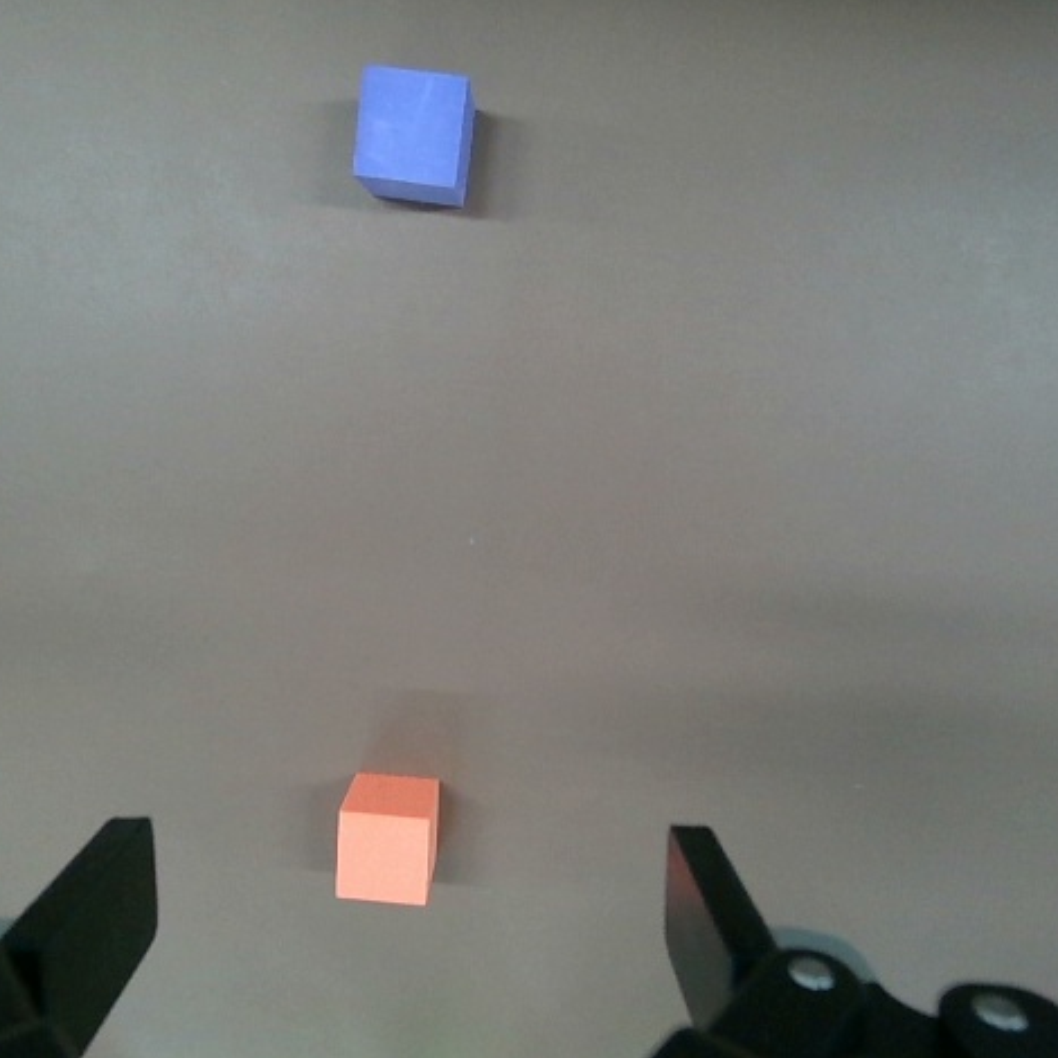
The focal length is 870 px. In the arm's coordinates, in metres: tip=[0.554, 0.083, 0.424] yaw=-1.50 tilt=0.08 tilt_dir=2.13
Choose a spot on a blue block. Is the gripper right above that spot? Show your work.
Blue block: pixel (417, 113)
Where the gripper would land: (497, 515)
Offset right in the image ≈ -0.041 m
Offset up in the image ≈ 0.239 m
Image right, in the arm's axes = (cos(yaw), sin(yaw)) = (cos(-1.50), sin(-1.50)) = (0.071, -0.997)
Image up, in the arm's axes = (-sin(yaw), cos(yaw)) = (0.997, 0.071)
Move = offset right · image right + offset up · image up = -0.041 · (0.071, -0.997) + 0.239 · (0.997, 0.071) = (0.235, 0.058) m
Goal = tip + move = (0.554, 0.083) + (0.235, 0.058) = (0.789, 0.141) m
Length of the move = √(0.235² + 0.058²) = 0.242 m
Lined up (within 0.02 m)? 0.242 ≥ 0.02, so no
